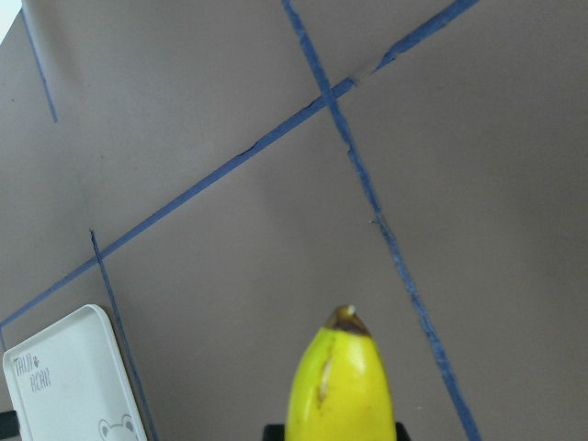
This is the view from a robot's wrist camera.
The depth gap between the surface at (274, 359) and the farther surface at (44, 395) is 29.8cm.
The z-distance from the camera to the surface at (515, 294) is 28.5cm.
Relative to the camera, the surface at (309, 29) sits at a depth of 35.6cm.
